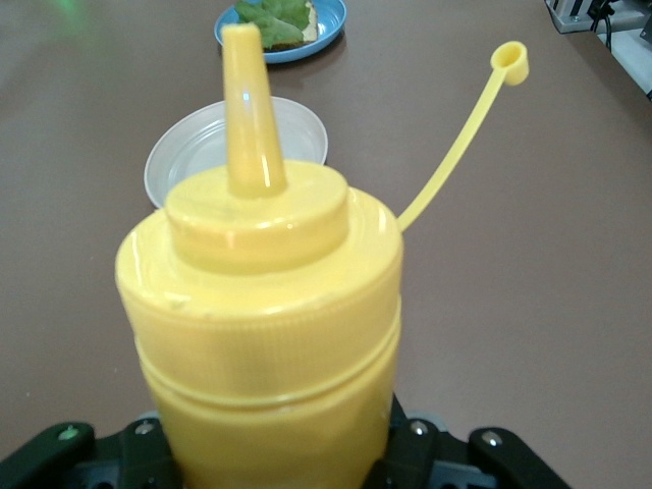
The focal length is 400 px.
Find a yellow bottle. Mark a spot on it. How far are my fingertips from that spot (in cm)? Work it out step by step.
Where the fingertips would meet: pixel (302, 389), depth: about 16.4 cm
Yellow bottle: pixel (259, 284), depth: about 6.9 cm
Forward = object depth - fingertip depth = 6.9 - 16.4 = -9.5 cm
Right of the fingertips: about -0.1 cm
Down from the fingertips: about -5.3 cm
Distance = sqrt(forward^2 + right^2 + down^2) = sqrt((-9.5)^2 + (-0.1)^2 + (-5.3)^2) = 10.9 cm
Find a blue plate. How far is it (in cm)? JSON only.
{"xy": [331, 24], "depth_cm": 59.1}
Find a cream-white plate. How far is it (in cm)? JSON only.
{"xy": [191, 148], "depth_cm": 45.9}
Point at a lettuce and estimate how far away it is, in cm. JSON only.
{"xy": [281, 19], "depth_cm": 56.0}
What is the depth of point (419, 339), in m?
0.309
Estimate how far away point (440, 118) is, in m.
0.458
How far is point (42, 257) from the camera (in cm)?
39.9
